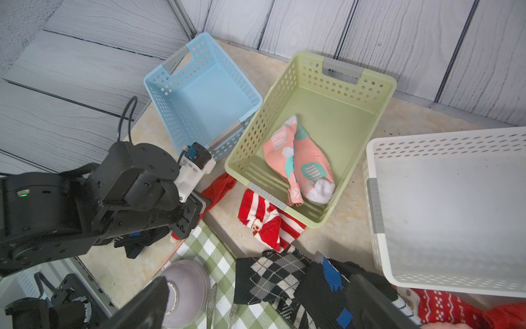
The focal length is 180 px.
is the red-and-white striped sock located at (267,222) farther than 20 centimeters from the gripper fingertips, measured straight-line?
Yes.
Is the green basket located at (273,114) aligned with the gripper to within 2.1 centimeters, going by the line the gripper points along?
No.
Is the end effector positioned to the left of the single pink sock located at (301,159)?
Yes.
in the photo, which way should the gripper shift sideways to get out of the way of the white basket located at (375,199)?
left
quick depth q: does the green basket located at (273,114) need to go farther from the cam or closer to the cam to get to the white basket located at (375,199)?
closer
Moving the gripper 69 centimeters ahead, are its fingertips carried past the single pink sock located at (301,159)?
Yes.
